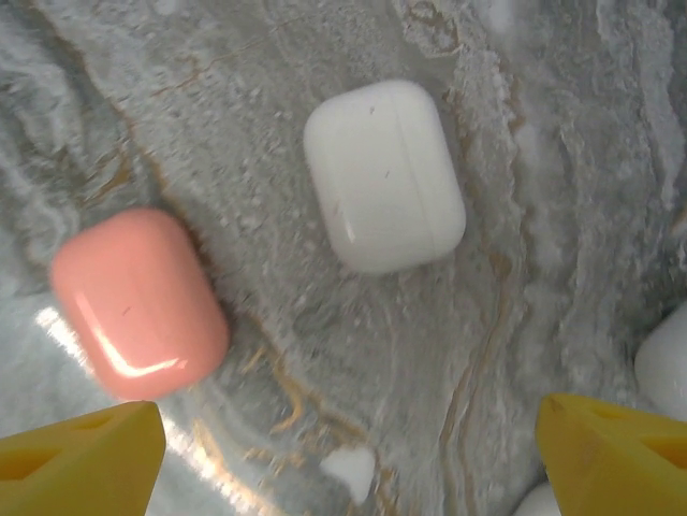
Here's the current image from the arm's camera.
### Imagine wiping the image blank with a sideways stroke beginning at the right border. Does the small orange-pink case at x=132, y=289 vanish ahead of the centre point?
no

### Which half of the frame is the better place to drop a tool that must not touch the small orange-pink case at x=132, y=289, left or right?
right

